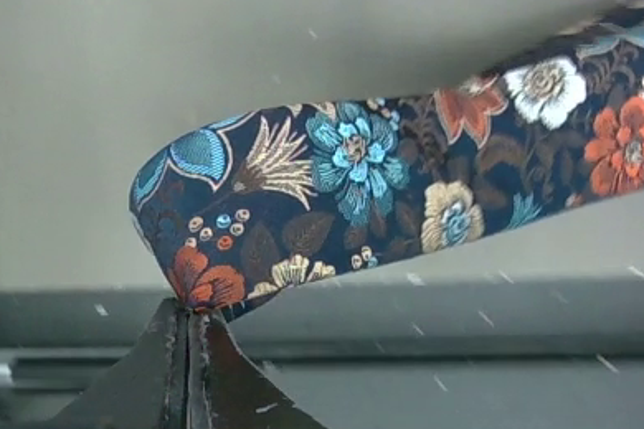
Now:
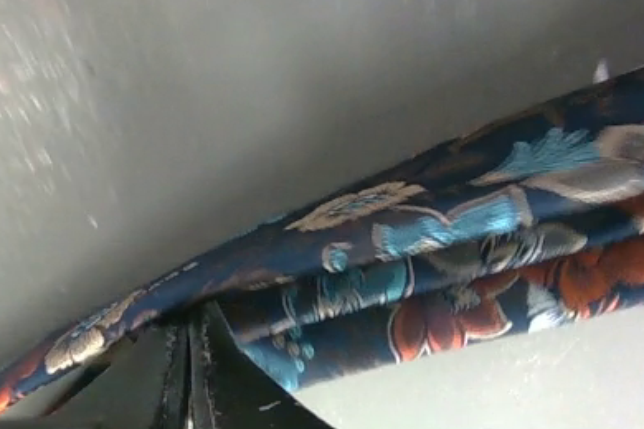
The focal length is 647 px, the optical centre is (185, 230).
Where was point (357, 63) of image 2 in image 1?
out of view
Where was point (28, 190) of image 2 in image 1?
[279, 5]
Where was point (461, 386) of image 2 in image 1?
hidden
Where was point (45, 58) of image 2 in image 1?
out of view
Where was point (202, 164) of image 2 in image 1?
[389, 4]
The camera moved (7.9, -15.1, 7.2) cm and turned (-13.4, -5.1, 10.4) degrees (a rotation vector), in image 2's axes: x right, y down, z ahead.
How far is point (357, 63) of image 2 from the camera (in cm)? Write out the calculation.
In image 1: out of view, so can't triangulate
Depth ≈ 14.0 cm
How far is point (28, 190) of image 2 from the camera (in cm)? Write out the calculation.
In image 1: (279, 5)
Lens distortion: small
Corrected for the turn = (279, 5) rotated by (13.4, 5.1, -10.4) degrees = (291, -210)
Shift in y = -210 - 190 = -400 px
Pixels from centre = -210 - 230 = -440 px
Depth = (focal length × move down - pixels from centre × move ahead) / shift = (647 × (-15.1) - (-440) × 7.2) / (-400) = (-9769.7 - (-3168)) / (-400) = -6601.7 / (-400) = 16.5 cm
